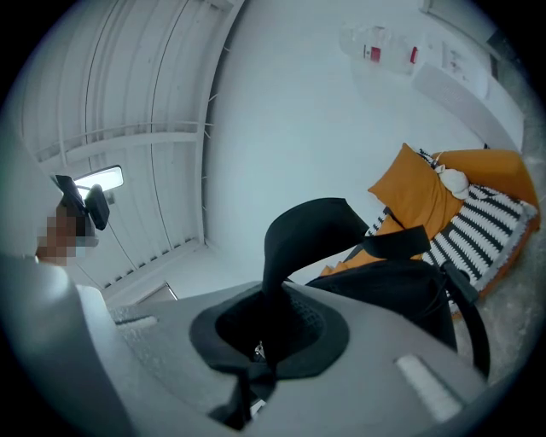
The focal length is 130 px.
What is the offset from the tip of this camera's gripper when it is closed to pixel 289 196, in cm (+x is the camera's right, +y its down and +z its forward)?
(7.5, -14.3, 45.2)

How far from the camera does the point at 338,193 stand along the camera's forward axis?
45.7 centimetres

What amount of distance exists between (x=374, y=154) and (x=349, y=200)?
0.613 ft

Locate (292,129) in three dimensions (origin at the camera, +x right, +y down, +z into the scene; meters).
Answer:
(0.070, -0.339, 0.439)

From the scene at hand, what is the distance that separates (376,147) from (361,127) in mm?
83

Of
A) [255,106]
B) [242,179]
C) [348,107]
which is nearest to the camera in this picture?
[348,107]

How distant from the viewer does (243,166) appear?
0.614 m

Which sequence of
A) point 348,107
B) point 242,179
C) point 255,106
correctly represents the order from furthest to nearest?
point 242,179 > point 255,106 > point 348,107

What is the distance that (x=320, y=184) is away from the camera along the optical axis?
477 mm

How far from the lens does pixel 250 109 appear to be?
1.553ft

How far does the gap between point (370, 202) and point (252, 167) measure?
0.529 metres

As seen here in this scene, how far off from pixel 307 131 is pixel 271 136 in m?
0.151

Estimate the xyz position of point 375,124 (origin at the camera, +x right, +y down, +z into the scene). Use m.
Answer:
(0.335, -0.306, 0.304)

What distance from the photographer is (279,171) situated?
53.4cm

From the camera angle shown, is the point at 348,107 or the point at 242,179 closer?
the point at 348,107

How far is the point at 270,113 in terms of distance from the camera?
1.458ft

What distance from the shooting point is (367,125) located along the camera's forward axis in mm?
320

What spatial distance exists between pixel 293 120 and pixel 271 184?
0.281 m

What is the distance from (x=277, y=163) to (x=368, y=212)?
41.5cm

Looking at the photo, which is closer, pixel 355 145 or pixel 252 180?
pixel 355 145

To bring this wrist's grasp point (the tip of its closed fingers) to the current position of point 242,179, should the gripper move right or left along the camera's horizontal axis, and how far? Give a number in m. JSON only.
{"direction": "left", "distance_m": 0.157}

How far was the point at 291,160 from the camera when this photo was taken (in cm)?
49.2

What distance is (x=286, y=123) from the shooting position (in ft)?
1.439

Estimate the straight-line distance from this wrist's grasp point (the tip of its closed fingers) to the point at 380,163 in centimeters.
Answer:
49.4

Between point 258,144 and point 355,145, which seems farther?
point 258,144

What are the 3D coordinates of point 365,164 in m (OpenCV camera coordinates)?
(0.316, -0.183, 0.373)
